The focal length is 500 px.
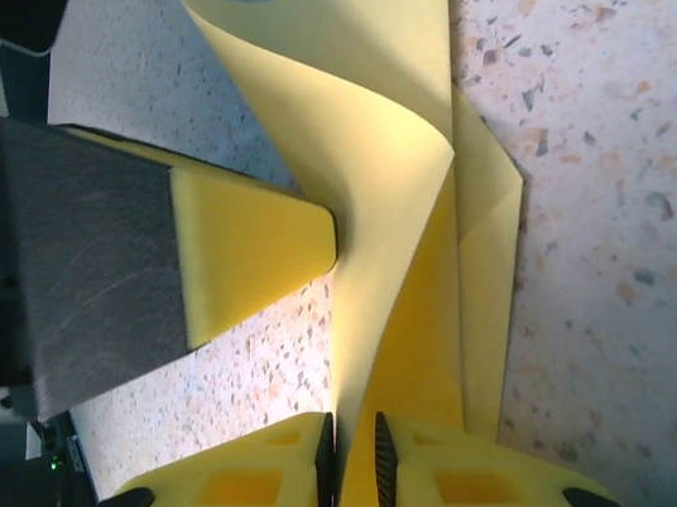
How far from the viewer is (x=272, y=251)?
103mm

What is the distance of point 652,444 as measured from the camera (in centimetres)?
7.1

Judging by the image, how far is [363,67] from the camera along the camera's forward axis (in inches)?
4.53

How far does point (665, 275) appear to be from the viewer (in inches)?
2.72

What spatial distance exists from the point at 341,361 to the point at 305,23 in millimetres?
90

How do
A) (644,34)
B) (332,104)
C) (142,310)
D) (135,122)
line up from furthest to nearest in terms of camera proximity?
(135,122), (332,104), (142,310), (644,34)

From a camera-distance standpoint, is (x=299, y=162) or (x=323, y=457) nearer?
(x=323, y=457)

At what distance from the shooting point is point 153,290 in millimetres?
92

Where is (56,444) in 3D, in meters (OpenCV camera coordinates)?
(-0.235, 0.159, 0.412)

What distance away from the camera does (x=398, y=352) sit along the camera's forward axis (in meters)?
0.10

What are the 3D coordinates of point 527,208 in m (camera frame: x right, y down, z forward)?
(0.033, -0.008, 0.086)

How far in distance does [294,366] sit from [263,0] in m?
0.12

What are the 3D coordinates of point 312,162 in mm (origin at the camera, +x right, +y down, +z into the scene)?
(-6, -23, 124)

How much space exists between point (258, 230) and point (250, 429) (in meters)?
0.10

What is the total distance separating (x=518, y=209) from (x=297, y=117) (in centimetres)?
6.1

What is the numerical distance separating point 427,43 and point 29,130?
0.08 m

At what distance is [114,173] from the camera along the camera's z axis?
88mm

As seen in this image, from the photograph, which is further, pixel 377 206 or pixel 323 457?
pixel 377 206

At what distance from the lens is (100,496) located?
0.35 m

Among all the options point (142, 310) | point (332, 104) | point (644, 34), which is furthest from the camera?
point (332, 104)

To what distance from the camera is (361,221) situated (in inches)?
4.47

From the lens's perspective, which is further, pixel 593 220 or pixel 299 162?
pixel 299 162
